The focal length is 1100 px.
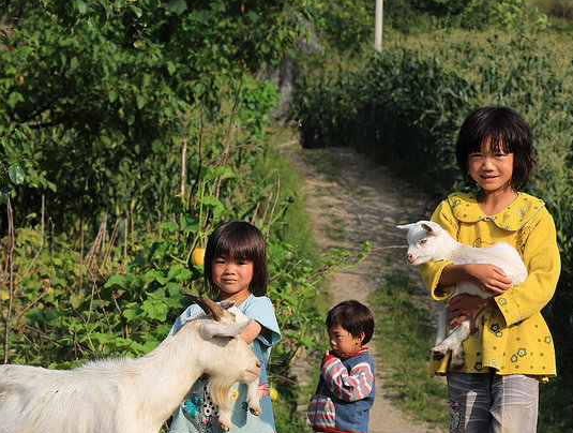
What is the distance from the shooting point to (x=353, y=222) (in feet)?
54.3

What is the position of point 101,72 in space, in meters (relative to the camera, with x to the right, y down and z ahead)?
(-1.74, -1.35, 10.49)

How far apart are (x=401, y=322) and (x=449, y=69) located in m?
6.66

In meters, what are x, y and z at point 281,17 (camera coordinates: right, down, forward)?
(-0.05, -2.06, 11.54)

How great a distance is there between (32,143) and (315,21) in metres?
3.28

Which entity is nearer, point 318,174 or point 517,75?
point 517,75

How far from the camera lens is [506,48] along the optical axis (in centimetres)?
2005

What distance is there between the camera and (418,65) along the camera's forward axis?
1963 cm

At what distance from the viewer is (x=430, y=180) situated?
18.2 m

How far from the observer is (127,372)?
4.56 m

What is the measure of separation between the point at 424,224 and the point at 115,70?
6.53 metres

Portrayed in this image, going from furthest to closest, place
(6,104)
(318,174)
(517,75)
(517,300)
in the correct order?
1. (318,174)
2. (517,75)
3. (6,104)
4. (517,300)

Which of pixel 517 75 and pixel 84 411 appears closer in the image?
pixel 84 411

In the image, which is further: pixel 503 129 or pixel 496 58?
pixel 496 58

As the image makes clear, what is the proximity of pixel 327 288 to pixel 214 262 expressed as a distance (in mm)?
8948

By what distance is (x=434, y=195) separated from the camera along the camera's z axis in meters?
17.6

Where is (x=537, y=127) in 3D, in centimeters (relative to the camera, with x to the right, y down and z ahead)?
(317, -113, 1389)

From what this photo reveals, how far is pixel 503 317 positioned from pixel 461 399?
39cm

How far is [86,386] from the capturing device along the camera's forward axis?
459 centimetres

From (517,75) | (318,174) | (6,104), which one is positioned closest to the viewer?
(6,104)

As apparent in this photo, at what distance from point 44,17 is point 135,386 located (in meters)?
7.92

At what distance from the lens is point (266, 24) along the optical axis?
11.4 m

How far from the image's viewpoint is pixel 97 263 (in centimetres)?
863
